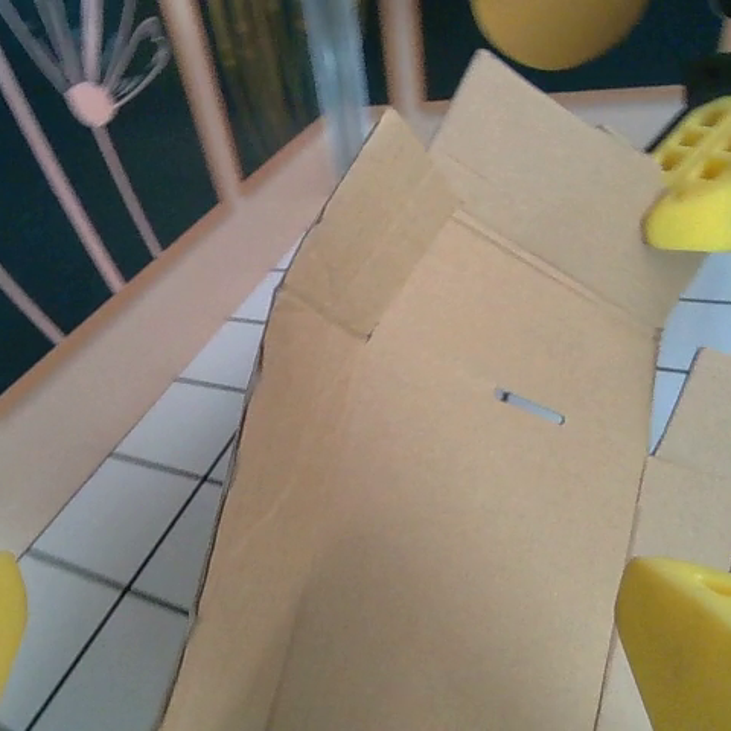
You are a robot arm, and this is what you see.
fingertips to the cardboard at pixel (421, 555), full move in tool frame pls right 34 mm, down 68 mm, forward 79 mm
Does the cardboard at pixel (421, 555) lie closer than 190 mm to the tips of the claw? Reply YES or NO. YES
